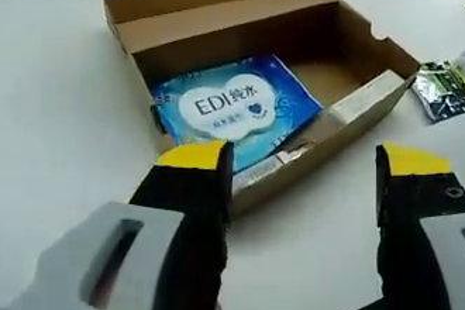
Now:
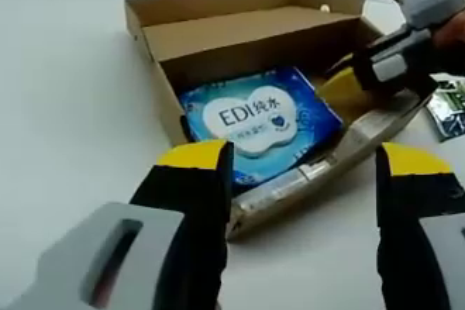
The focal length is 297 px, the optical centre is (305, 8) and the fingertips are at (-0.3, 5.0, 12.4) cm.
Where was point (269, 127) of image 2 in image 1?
[246, 115]
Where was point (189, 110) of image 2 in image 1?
[166, 101]
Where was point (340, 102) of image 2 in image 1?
[319, 87]
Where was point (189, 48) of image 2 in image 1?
[162, 40]
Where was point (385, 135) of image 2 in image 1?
[368, 120]
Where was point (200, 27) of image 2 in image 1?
[176, 19]
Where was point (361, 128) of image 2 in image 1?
[340, 112]
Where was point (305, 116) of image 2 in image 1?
[284, 103]
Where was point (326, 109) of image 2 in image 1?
[305, 95]
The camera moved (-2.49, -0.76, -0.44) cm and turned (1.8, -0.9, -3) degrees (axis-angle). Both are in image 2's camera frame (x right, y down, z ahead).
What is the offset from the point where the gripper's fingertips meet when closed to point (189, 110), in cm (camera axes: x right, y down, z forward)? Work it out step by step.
Same point in image 1: (166, 101)
Lens distortion: too large to triangulate
Estimated depth ~ 26.3 cm
Right of the camera ~ -11.4 cm
Down from the camera ~ 10.0 cm
From the fingertips = (right, down, depth) - fingertips = (-11.4, 10.0, 26.3) - (-0.3, 5.0, 12.4) = (-11.1, 5.0, 13.9) cm
Would closing now pinch that exact spot? no
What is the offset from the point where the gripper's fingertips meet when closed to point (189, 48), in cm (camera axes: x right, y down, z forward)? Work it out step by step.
Same point in image 1: (162, 40)
Lens distortion: too large to triangulate
Estimated depth ~ 27.3 cm
Right of the camera ~ -11.3 cm
Down from the camera ~ 4.0 cm
From the fingertips = (right, down, depth) - fingertips = (-11.3, 4.0, 27.3) - (-0.3, 5.0, 12.4) = (-11.0, -1.0, 14.9) cm
Would closing now pinch that exact spot? no
